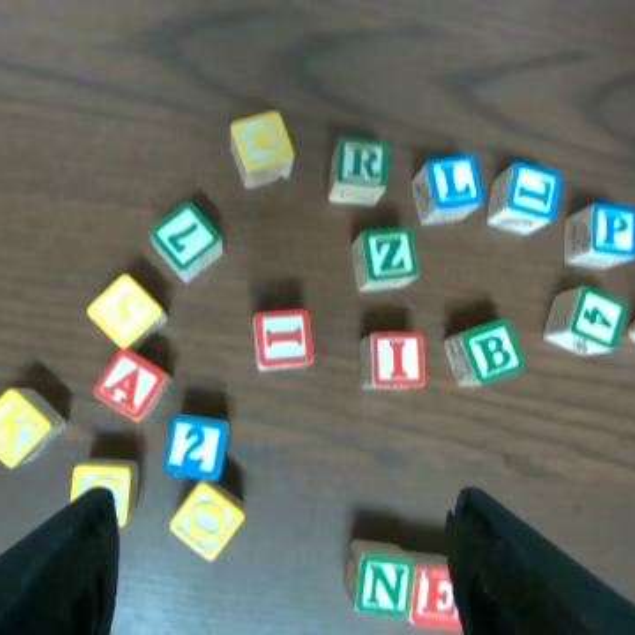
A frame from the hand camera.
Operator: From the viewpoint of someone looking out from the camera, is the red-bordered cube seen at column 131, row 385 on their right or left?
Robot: left
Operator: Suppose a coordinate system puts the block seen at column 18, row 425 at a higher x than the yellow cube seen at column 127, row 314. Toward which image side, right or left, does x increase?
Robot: left
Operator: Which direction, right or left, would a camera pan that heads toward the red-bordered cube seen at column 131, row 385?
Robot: left
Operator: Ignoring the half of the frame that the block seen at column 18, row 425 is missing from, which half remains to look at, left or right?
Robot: left
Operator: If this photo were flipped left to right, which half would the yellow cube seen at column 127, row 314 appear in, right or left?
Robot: right
